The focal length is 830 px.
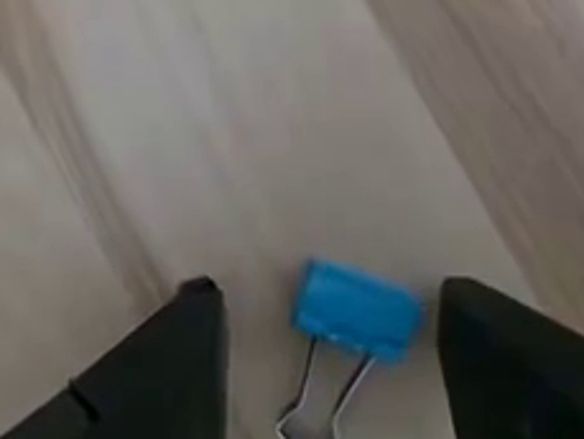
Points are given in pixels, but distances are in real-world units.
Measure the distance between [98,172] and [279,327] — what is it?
0.032 metres

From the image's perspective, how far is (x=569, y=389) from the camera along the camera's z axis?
0.075m

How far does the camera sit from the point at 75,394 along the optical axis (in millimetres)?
73

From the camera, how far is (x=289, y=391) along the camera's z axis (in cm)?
11.1

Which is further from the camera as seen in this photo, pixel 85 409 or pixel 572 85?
pixel 572 85

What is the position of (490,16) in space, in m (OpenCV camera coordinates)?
(0.027, -0.027, 0.110)

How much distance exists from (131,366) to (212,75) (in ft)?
0.147

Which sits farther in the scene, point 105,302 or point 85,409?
point 105,302

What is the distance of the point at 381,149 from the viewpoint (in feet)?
0.362

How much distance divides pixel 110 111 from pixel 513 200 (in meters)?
0.055

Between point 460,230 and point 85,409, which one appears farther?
point 460,230

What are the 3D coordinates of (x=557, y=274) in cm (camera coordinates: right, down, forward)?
(3.5, 0.7, 11.2)

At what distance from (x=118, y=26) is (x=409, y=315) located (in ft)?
0.177

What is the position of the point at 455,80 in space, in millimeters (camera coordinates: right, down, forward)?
(22, -19, 110)

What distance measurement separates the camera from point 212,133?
4.29 inches

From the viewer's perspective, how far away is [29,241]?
10.8 centimetres

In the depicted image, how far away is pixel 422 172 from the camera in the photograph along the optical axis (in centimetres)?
11.1

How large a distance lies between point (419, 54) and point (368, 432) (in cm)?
5.0

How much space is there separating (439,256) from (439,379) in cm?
1.6

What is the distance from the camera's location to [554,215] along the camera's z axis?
0.367 feet

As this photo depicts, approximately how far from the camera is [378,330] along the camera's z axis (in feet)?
0.355
